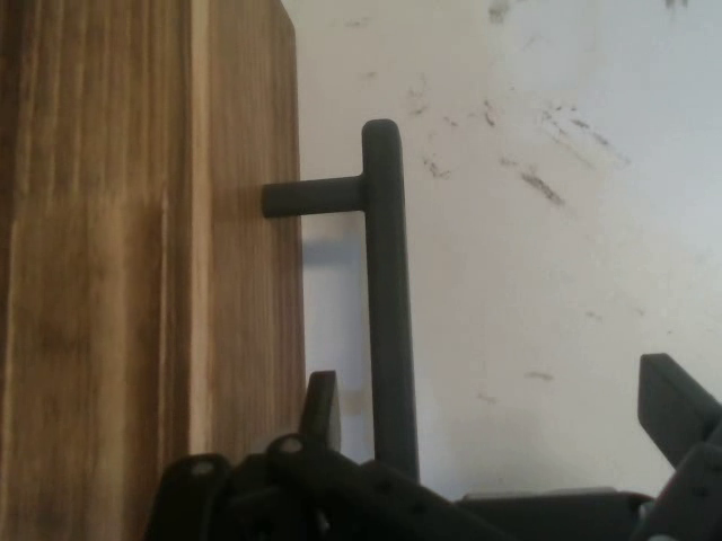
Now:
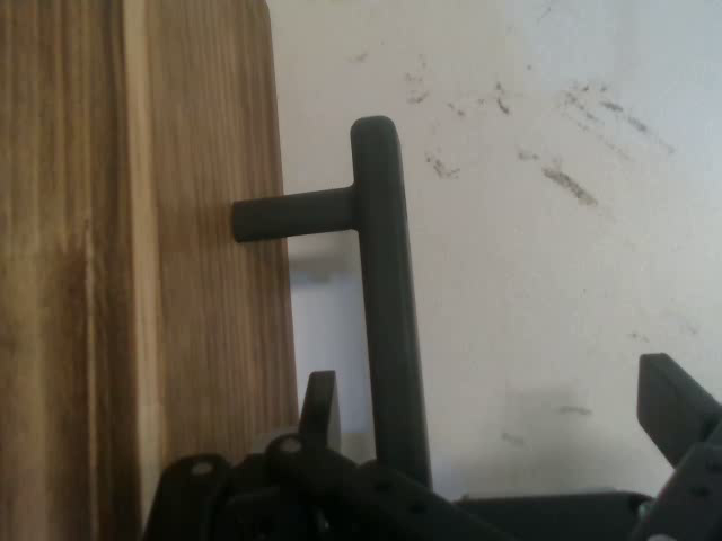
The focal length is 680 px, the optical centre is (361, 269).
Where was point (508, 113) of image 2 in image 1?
[493, 126]
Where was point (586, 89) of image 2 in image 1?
[559, 108]
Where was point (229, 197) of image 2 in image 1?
[261, 181]
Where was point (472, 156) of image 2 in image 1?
[461, 160]
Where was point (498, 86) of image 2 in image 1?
[485, 103]
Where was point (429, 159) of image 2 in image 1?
[425, 162]
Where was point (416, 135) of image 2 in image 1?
[415, 141]
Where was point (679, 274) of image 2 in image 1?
[631, 265]
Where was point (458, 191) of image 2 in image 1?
[449, 189]
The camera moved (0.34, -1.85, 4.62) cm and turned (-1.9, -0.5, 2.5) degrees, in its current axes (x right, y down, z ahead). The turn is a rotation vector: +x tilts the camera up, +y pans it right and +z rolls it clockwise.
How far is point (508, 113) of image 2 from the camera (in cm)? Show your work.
In image 1: (493, 126)
Lens distortion: small
Without the rotation = (493, 126) rotated by (1.9, 0.5, -2.5) degrees = (493, 96)
Shift in y = 96 - 113 = -17 px
Pixels from centre = 96 - 269 = -173 px
Depth = (focal length * move down - pixels from centre * move ahead) / shift = (680 * (-1.85) - (-173) * 4.62) / (-17) = (-1258 - (-799.26)) / (-17) = -458.74 / (-17) = 27.0 cm
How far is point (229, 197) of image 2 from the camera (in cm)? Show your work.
In image 1: (261, 181)
Lens distortion: small
Without the rotation = (261, 181) rotated by (1.9, 0.5, -2.5) degrees = (262, 162)
Shift in y = 162 - 197 = -35 px
Pixels from centre = 162 - 269 = -107 px
Depth = (focal length * move down - pixels from centre * move ahead) / shift = (680 * (-1.85) - (-107) * 4.62) / (-35) = (-1258 - (-494.34)) / (-35) = -763.66 / (-35) = 21.8 cm
